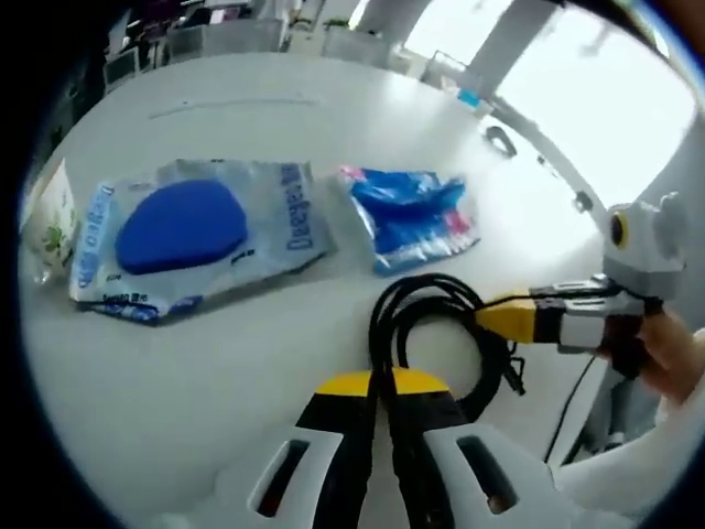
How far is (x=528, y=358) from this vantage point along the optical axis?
7.06 inches

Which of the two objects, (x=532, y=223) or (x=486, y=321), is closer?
(x=486, y=321)

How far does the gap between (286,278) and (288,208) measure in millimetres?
49

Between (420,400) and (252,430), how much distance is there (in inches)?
3.47

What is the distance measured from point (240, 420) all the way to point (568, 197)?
50.17 inches

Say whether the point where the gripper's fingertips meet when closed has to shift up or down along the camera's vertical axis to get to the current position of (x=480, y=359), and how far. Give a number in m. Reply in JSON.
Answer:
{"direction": "down", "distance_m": 0.019}

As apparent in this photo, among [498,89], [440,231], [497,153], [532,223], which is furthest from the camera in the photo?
[498,89]

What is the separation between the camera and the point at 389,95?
0.44 m

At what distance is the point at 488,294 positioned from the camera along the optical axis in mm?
200

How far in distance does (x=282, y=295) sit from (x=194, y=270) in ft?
0.20

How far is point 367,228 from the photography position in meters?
0.15

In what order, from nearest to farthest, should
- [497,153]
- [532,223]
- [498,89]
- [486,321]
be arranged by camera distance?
[486,321] < [532,223] < [497,153] < [498,89]

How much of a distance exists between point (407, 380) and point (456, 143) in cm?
44.9

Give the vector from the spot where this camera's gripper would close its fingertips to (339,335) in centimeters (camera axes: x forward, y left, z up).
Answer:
(1.0, 1.8, 1.2)

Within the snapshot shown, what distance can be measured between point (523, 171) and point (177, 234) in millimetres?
752

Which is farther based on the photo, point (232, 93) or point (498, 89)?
point (498, 89)

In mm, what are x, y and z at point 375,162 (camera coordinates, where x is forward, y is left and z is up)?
(244, 0, 122)

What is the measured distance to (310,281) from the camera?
5.74 inches

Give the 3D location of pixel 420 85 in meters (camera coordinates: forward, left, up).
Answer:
(0.705, -0.182, 0.740)

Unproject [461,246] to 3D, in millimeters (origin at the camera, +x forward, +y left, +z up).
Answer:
(212, -82, 23)

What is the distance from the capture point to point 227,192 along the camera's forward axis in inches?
5.51

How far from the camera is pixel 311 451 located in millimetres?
50

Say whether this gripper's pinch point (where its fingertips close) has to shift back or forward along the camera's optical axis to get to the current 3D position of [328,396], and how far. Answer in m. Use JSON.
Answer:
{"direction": "back", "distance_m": 0.039}

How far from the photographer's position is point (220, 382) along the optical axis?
95 mm

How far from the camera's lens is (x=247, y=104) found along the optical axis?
23.7 cm

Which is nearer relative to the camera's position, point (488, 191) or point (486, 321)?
point (486, 321)

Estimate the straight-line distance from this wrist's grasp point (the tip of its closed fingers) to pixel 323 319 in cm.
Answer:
3.8
